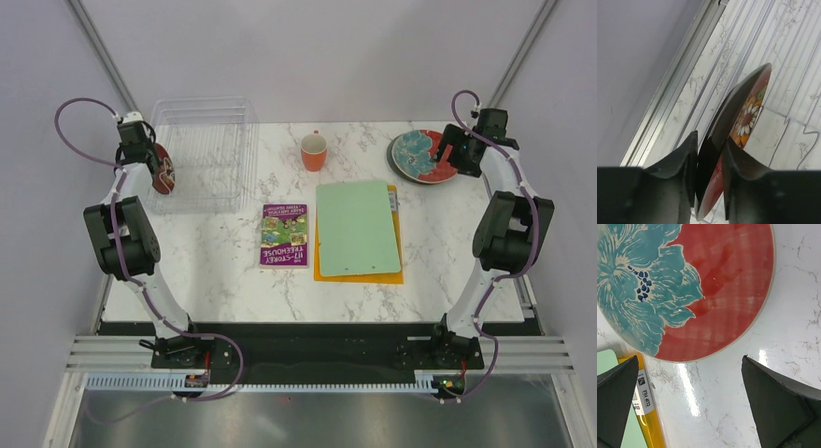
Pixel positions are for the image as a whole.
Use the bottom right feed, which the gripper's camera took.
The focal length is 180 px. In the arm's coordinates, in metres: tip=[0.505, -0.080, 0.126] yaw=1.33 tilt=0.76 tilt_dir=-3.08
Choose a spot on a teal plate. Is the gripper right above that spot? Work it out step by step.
Teal plate: at (683, 289)
Where the gripper would land: (704, 347)
Gap right in the picture ≈ -0.027 m
Gap up in the picture ≈ 0.065 m
Picture right, in the arm's axes = (cos(yaw), sin(yaw)) = (cos(1.33), sin(1.33)) = (0.238, 0.971)
Picture up, in the arm's axes = (-sin(yaw), cos(yaw)) = (-0.971, 0.238)
Move = gap right * picture right + gap up * picture up = -0.027 * (0.238, 0.971) + 0.065 * (-0.971, 0.238) = (-0.070, -0.011) m
New position = tip + move = (0.505, -0.080) + (-0.070, -0.011) = (0.435, -0.091) m
Distance to move = sqrt((-0.070)^2 + (-0.011)^2) = 0.071 m
Lined up (within 0.02 m)? 0.071 >= 0.02, so no
